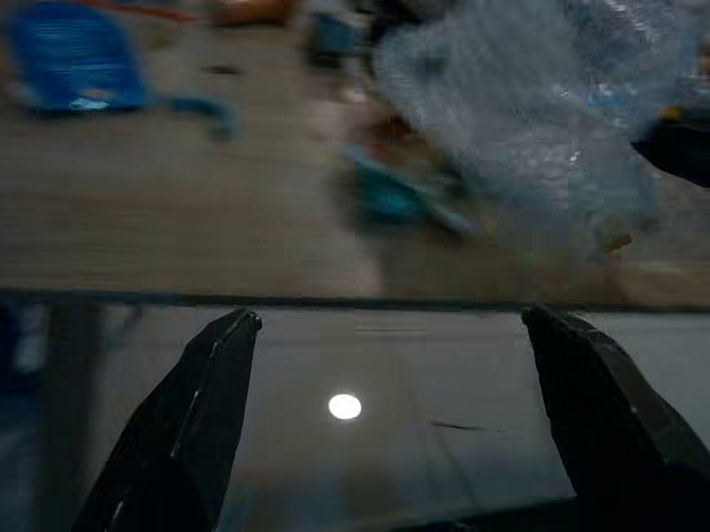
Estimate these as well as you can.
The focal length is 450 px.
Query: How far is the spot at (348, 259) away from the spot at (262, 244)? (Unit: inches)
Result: 2
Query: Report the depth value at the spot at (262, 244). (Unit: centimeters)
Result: 26
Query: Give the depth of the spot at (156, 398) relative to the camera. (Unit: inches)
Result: 3
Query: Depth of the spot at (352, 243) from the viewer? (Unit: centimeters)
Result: 28
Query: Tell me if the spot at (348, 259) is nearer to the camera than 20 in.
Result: yes
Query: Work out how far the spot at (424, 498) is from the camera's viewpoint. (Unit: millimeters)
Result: 857
